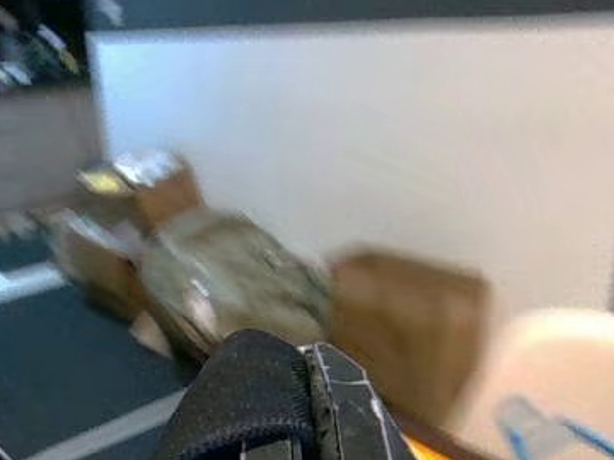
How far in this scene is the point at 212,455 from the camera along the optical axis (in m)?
0.07

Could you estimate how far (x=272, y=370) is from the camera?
9.1 centimetres

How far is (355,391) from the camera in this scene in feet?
0.28

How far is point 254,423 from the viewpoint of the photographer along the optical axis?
0.246ft

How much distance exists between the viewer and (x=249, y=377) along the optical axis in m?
0.09

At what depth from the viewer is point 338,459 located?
2.86 inches

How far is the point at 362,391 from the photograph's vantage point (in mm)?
86

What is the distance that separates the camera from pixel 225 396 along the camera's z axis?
0.268ft
